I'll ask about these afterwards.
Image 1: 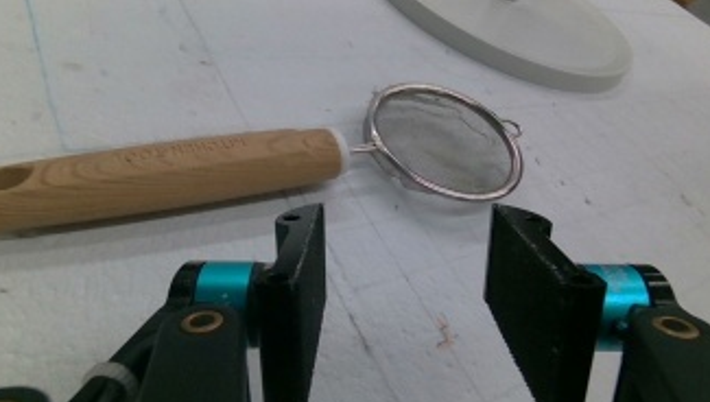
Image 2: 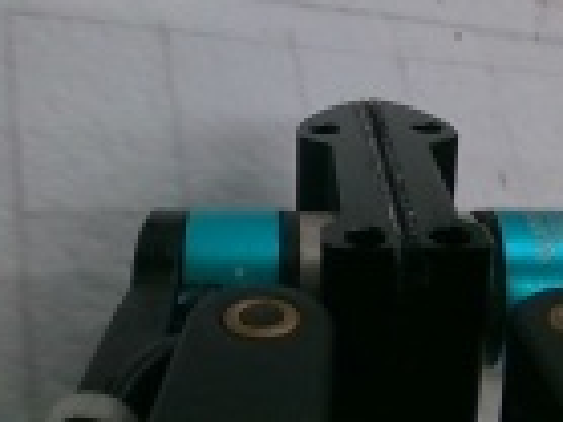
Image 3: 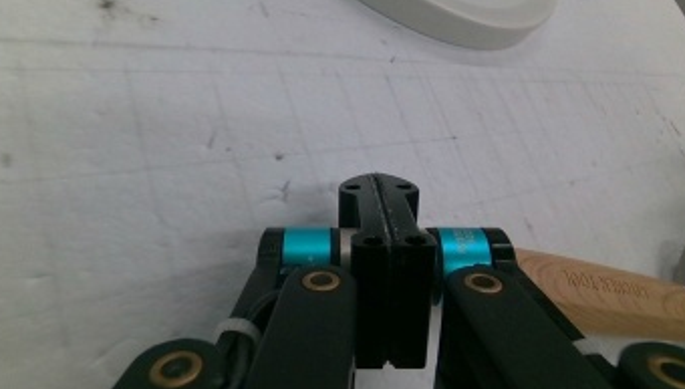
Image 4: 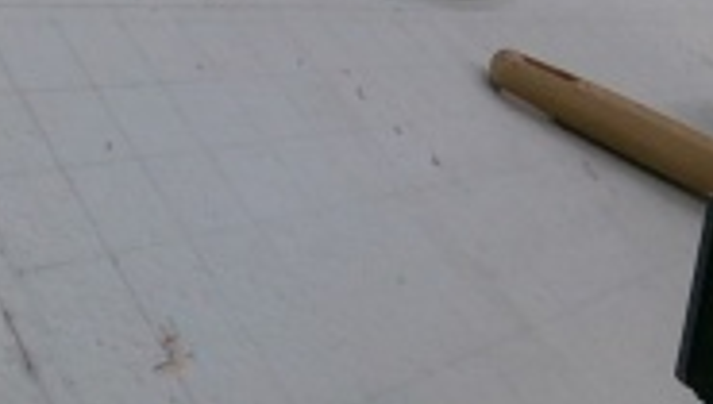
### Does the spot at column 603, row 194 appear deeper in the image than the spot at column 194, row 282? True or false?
true

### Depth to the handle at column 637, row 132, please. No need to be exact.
31 cm

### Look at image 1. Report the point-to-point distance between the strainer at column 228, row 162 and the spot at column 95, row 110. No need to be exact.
6 cm

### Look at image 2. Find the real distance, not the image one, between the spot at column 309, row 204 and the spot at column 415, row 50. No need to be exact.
5 cm

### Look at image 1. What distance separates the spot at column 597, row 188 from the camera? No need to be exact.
24 cm

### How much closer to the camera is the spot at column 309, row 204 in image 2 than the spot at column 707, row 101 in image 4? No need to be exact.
32 cm

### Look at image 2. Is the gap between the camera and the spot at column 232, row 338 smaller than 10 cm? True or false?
true

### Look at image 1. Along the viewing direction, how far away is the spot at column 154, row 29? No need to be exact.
22 cm

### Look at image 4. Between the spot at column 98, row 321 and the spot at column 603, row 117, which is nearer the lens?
the spot at column 98, row 321

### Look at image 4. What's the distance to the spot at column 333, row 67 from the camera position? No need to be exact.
26 cm

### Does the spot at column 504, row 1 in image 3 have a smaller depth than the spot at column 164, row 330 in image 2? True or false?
false

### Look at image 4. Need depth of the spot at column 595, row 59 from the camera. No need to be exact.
38 cm

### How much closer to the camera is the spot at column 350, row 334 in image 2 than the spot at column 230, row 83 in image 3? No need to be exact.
4 cm

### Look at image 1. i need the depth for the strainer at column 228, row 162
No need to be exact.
15 cm

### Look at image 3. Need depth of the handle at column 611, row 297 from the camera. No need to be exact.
12 cm

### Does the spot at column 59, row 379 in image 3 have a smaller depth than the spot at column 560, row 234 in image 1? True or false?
true

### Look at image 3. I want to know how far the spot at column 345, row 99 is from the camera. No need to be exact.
13 cm

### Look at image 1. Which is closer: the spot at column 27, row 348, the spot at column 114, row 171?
the spot at column 27, row 348

